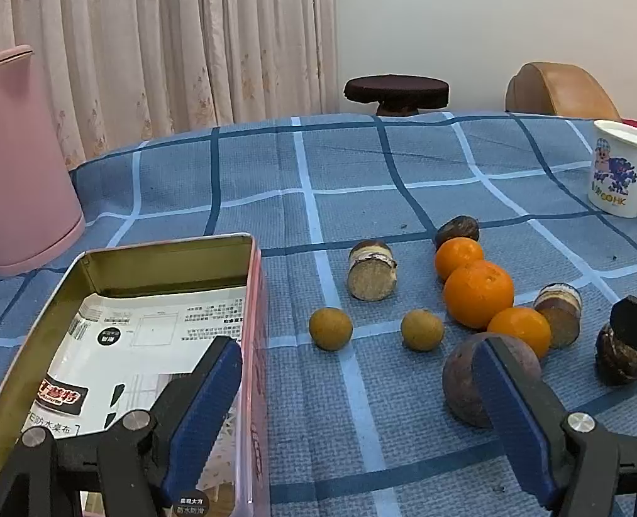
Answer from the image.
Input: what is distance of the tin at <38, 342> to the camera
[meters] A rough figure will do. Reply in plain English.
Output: 0.20 m or so.
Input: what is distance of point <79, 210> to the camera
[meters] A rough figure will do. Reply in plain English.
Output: 0.40 m or so.
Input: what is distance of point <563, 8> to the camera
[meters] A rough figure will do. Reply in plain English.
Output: 1.74 m or so.
